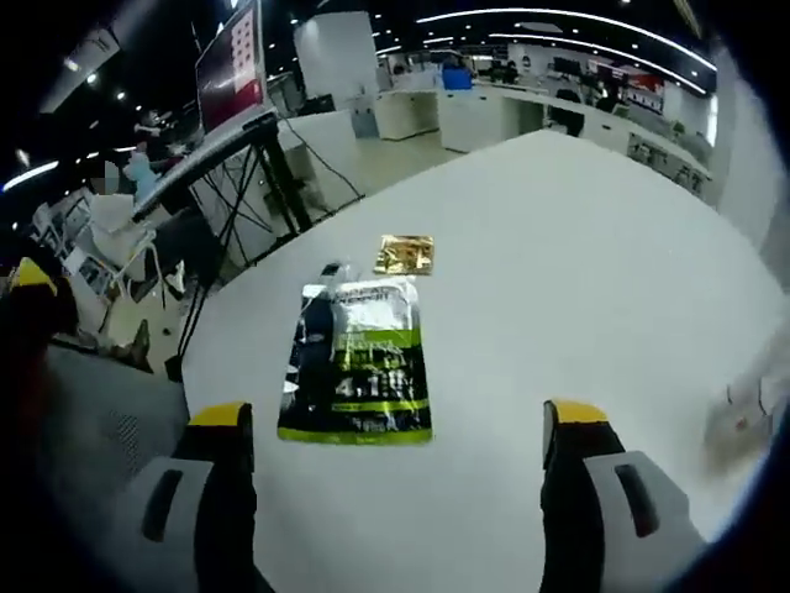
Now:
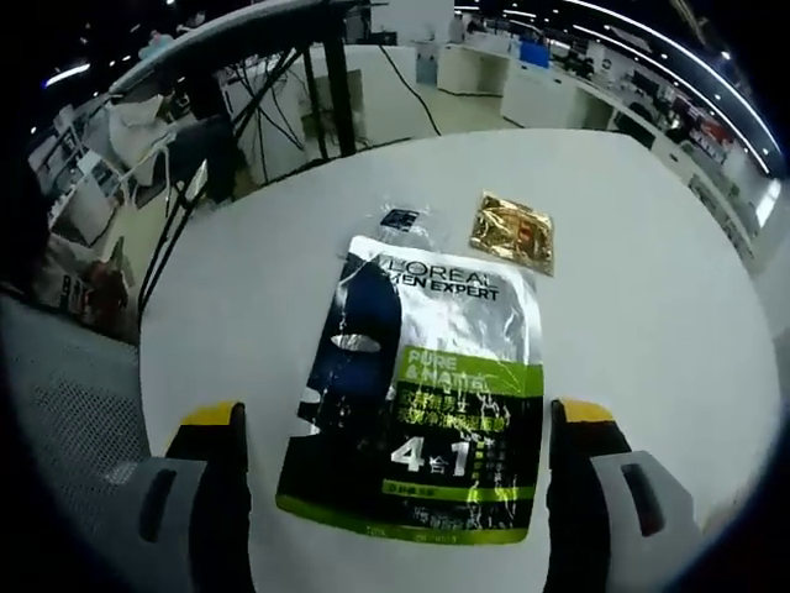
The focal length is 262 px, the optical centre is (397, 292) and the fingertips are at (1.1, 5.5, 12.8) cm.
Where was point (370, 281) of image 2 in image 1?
[316, 306]
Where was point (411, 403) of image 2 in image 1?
[343, 361]
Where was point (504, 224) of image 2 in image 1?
[396, 253]
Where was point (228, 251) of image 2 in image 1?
[235, 312]
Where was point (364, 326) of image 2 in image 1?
[315, 328]
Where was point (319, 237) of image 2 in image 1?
[287, 292]
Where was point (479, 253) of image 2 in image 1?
[379, 276]
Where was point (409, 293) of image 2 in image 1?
[337, 307]
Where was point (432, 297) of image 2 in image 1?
[350, 306]
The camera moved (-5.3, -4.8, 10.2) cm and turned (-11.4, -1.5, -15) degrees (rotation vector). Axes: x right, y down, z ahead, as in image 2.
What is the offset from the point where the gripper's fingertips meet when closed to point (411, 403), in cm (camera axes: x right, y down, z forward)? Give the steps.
Same point in image 1: (343, 361)
Lens distortion: small
Without the rotation = (343, 361) rotated by (11.4, 1.5, 15) degrees = (343, 293)
Parallax in y = 293 - 403 = -110 px
Pixels from centre = 293 - 292 = 1 px
Depth = (focal length · move down - pixels from centre · move ahead) / parallax = (262 · (-4.8) - 1 · 10.2) / (-110) = (-1257.6 - 10.2) / (-110) = -1267.8 / (-110) = 11.5 cm
Right of the camera ≈ 0.7 cm
Down from the camera ≈ 5.2 cm
Offset = (right, down, depth) - fingertips = (0.7, 5.2, 11.5) - (1.1, 5.5, 12.8) = (-0.4, -0.3, -1.3) cm
Is that point where the fingertips would close? yes
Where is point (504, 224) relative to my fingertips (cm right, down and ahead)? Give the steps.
Same point in image 1: (396, 253)
Lens distortion: too large to triangulate
Depth ≈ 17.8 cm
Right of the camera ≈ 7.9 cm
Down from the camera ≈ -5.0 cm
Offset = (right, down, depth) - fingertips = (7.9, -5.0, 17.8) - (1.1, 5.5, 12.8) = (6.8, -10.5, 5.0) cm
Is that point where the fingertips would close? no
